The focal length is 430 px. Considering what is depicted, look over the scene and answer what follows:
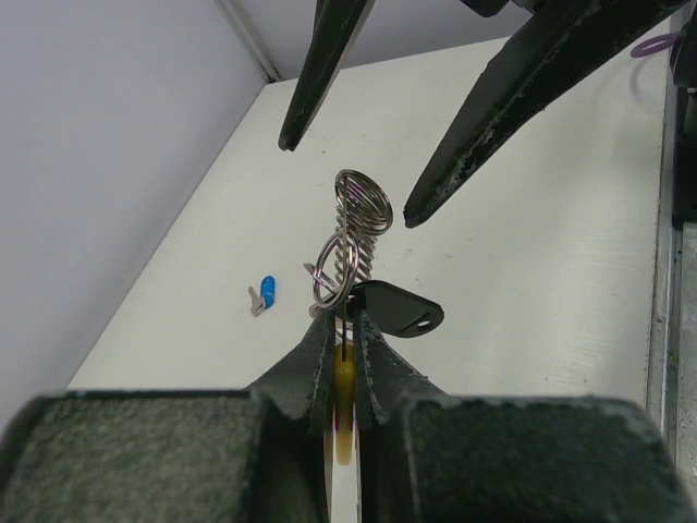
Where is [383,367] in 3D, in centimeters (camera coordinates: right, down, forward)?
(0.7, 2.2, 9.2)

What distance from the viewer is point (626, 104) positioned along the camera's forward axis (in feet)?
1.564

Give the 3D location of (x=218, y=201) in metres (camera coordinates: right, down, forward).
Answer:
(-0.225, -0.111, 0.733)

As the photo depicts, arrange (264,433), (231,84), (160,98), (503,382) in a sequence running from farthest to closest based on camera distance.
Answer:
(231,84) → (160,98) → (503,382) → (264,433)

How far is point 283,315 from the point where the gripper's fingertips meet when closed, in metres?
0.383

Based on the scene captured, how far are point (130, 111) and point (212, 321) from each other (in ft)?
1.293

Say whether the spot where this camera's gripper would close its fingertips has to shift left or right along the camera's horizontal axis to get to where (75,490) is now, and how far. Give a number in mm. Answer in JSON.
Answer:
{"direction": "left", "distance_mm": 20}

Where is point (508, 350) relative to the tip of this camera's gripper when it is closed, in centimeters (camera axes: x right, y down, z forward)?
(14.3, 5.8, 23.3)

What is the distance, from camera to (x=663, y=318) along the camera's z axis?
1.131 feet

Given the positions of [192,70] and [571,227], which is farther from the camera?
[192,70]

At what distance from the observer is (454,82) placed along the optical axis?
24.91 inches

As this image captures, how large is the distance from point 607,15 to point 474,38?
714 millimetres

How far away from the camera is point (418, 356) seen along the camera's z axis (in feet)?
1.364

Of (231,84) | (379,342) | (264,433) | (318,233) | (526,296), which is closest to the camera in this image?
(264,433)

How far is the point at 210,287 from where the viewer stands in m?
0.613

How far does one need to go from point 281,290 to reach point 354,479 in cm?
49.5

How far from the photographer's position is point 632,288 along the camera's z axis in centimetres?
36.6

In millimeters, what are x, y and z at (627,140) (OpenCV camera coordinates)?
(298, -134, 451)

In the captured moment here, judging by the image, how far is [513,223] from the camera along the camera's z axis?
1.490 feet

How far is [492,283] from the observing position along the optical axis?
0.425m

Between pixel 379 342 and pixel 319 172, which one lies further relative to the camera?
pixel 319 172

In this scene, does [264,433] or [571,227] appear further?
[571,227]

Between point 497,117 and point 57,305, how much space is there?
2.318ft

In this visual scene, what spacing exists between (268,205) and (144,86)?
1.006ft

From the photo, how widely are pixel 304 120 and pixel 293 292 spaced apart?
429 mm

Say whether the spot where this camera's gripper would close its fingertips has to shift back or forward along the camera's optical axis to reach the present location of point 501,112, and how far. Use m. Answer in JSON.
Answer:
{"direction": "back", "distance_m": 0.044}

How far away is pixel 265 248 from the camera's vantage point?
1.992 feet
